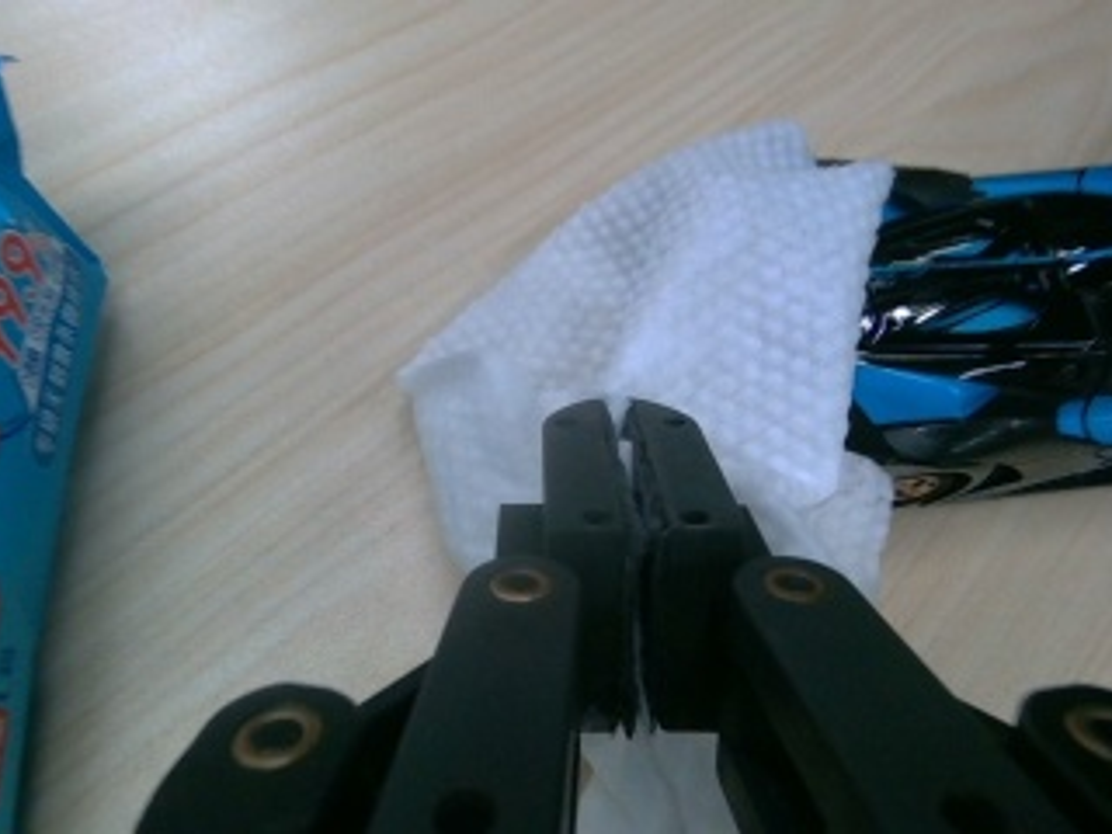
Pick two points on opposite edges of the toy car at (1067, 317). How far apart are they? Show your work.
True size ≈ 6.3 cm
Opposite edges: (1053, 173), (1084, 484)
Apparent size = √((1084 - 1053)² + (484 - 173)²) = 313 px
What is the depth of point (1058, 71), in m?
0.211
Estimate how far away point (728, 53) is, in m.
0.200
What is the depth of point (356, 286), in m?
0.155
